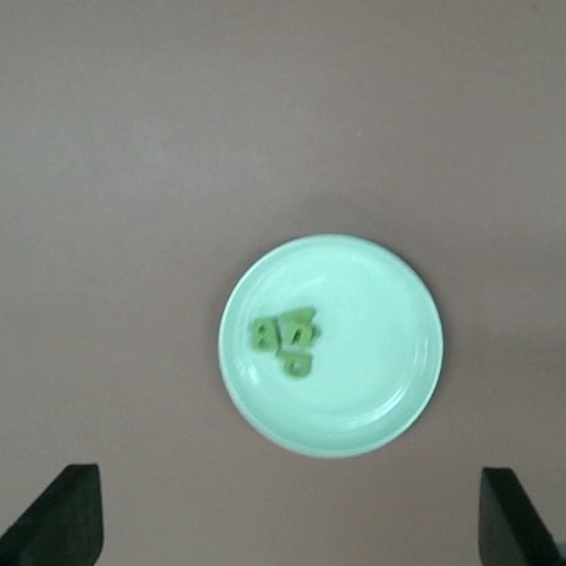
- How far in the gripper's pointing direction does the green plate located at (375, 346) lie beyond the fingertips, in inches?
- 16.7 in
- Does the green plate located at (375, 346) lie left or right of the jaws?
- Right
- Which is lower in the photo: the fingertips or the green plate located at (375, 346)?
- The fingertips
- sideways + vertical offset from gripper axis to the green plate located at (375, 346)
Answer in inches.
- 2.0 in right; 2.1 in down
